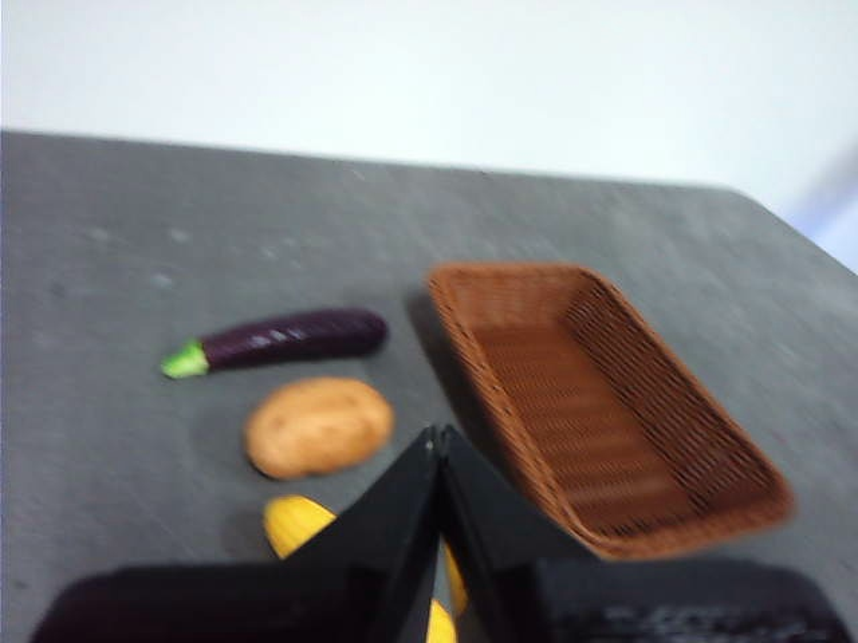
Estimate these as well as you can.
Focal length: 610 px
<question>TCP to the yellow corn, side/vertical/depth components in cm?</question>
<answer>7.7 left, 15.2 down and 16.4 forward</answer>
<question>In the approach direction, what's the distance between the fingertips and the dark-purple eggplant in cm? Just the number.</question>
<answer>30.7</answer>
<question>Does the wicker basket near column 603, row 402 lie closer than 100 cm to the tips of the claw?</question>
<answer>yes</answer>
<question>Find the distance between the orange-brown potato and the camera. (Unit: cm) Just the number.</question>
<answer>37.6</answer>
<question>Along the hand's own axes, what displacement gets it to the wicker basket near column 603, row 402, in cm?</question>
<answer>14.5 right, 18.2 down and 36.3 forward</answer>
